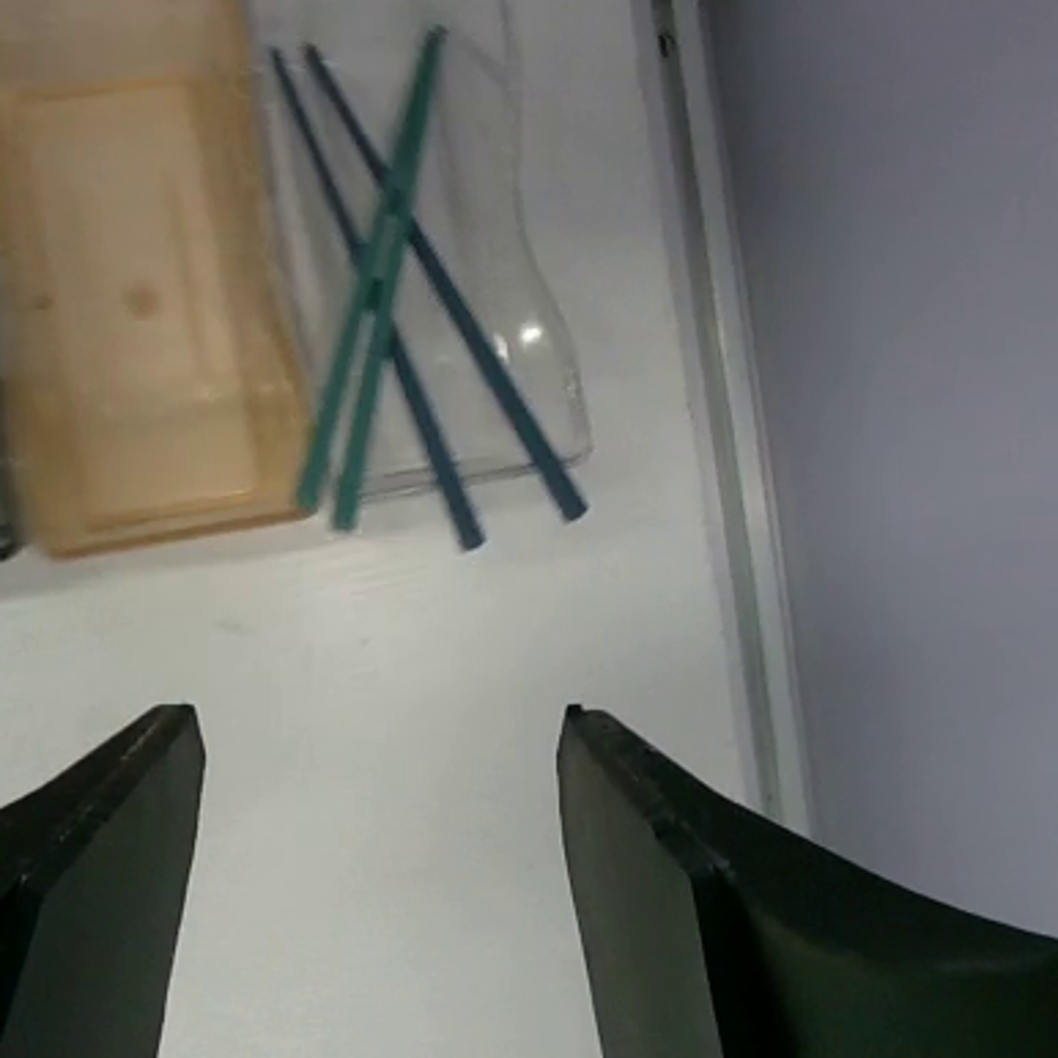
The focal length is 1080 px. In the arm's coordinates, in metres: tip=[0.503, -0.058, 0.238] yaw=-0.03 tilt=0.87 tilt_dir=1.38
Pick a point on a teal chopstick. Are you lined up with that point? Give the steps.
Teal chopstick: pixel (412, 138)
Going straight down, the gripper lands at: (261, 639)
Gap right in the image ≈ 0.055 m
Gap up in the image ≈ 0.180 m
Image right, in the arm's axes = (cos(yaw), sin(yaw)) = (cos(-0.03), sin(-0.03)) = (1.000, -0.030)
Image up, in the arm's axes = (-sin(yaw), cos(yaw)) = (0.030, 1.000)
Move = gap right × image right + gap up × image up = 0.055 × (1.000, -0.030) + 0.180 × (0.030, 1.000) = (0.060, 0.178) m
Goal = tip + move = (0.503, -0.058) + (0.060, 0.178) = (0.563, 0.120) m
Length of the move = √(0.060² + 0.178²) = 0.188 m
Lined up (within 0.02 m)? 0.188 ≥ 0.02, so no
